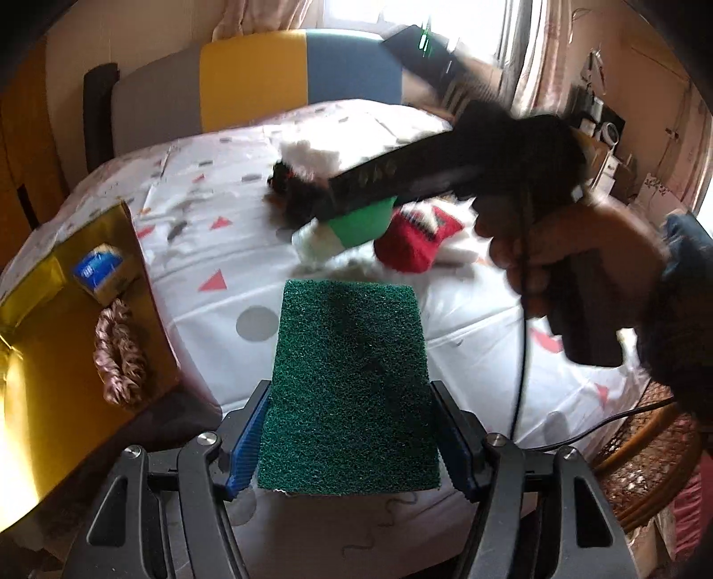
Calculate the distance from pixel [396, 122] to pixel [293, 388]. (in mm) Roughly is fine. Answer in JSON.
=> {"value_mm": 652}
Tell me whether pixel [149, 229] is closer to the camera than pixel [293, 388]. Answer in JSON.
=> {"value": false}
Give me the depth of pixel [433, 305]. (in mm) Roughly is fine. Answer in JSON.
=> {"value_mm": 209}
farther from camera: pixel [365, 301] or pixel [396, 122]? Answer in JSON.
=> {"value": "pixel [396, 122]"}
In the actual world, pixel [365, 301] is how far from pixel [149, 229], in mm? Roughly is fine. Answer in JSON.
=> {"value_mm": 303}
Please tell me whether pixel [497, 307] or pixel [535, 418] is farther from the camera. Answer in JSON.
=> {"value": "pixel [497, 307]"}
